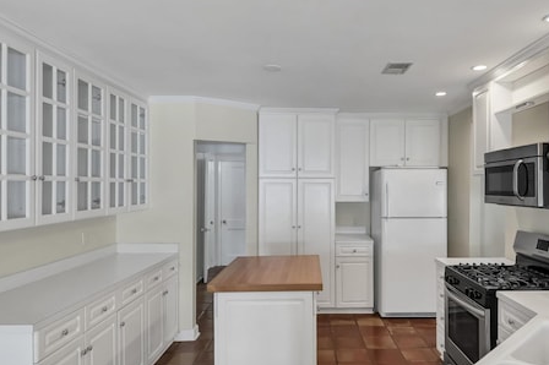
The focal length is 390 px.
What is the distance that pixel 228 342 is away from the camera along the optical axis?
2395mm

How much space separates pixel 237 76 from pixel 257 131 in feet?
4.39

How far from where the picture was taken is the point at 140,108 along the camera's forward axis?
3848 mm

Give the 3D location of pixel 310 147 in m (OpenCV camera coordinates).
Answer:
(0.43, -0.40, 4.50)

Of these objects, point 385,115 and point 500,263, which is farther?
point 385,115

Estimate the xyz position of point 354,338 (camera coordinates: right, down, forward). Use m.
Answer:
(0.81, 1.57, 3.83)

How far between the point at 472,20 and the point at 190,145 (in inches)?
108

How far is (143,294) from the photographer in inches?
125

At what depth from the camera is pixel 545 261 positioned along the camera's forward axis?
254 centimetres

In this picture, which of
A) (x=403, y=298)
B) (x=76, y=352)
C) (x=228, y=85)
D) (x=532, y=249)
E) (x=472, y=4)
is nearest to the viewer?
(x=472, y=4)

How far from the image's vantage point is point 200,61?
2.84 metres

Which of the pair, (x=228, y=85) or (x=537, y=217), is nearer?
(x=537, y=217)

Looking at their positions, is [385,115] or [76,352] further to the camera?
[385,115]

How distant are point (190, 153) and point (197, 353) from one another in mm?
1889

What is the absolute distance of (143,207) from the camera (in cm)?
387

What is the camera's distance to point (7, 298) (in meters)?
2.38

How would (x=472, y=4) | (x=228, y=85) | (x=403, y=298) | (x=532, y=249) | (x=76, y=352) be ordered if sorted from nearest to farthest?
(x=472, y=4)
(x=76, y=352)
(x=532, y=249)
(x=228, y=85)
(x=403, y=298)

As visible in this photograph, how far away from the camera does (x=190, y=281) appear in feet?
12.9

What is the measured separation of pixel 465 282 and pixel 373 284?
2.06 m

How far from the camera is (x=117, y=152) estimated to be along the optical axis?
3.44 metres

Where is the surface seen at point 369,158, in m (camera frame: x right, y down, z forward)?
(1.17, -0.29, 4.69)

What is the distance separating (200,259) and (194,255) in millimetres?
2125

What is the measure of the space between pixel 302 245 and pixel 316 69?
2164 mm
